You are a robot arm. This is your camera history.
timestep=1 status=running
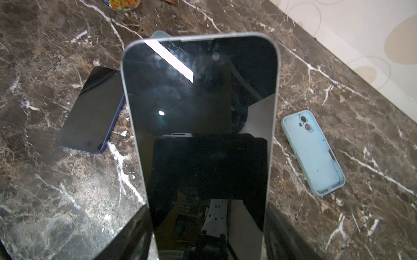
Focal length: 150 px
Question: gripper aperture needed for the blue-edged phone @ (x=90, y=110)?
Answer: About 7.5 cm

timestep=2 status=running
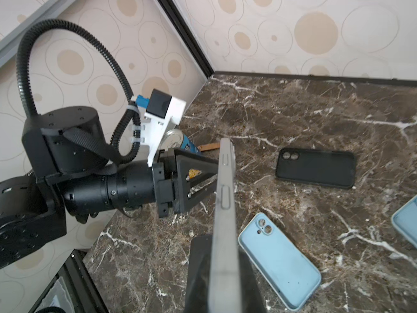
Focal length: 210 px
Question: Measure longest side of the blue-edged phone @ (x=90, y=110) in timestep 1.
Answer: About 15.0 cm

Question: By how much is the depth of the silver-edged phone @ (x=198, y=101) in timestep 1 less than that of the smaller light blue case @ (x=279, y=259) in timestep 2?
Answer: 31.4 cm

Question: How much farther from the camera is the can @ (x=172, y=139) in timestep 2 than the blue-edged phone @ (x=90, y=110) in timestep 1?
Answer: 28.6 cm

